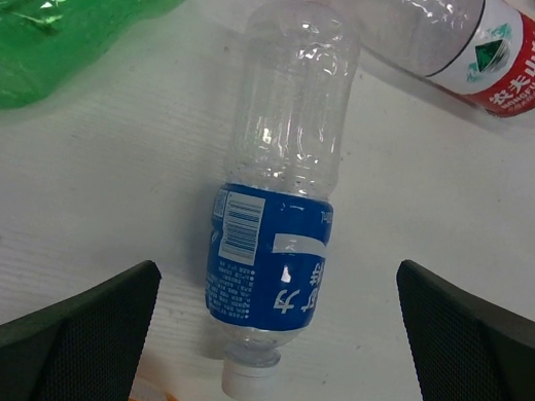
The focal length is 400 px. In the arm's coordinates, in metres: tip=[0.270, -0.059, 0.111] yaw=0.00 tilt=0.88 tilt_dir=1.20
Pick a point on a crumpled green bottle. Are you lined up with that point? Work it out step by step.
Crumpled green bottle: pixel (51, 26)
Where the gripper would land, going straight down: (231, 269)
Error right in the image ≈ -0.077 m
Error up in the image ≈ 0.106 m
Image right, in the arm's axes = (cos(yaw), sin(yaw)) = (cos(0.00), sin(0.00)) = (1.000, 0.000)
Image up, in the arm's axes = (-sin(yaw), cos(yaw)) = (0.000, 1.000)
Move = error right × image right + error up × image up = -0.077 × (1.000, 0.000) + 0.106 × (0.000, 1.000) = (-0.077, 0.106) m
Target = tip + move = (0.270, -0.059) + (-0.077, 0.106) = (0.193, 0.047) m
Length of the move = √((-0.077)² + 0.106²) = 0.131 m
Lined up (within 0.02 m)? 0.131 ≥ 0.02, so no
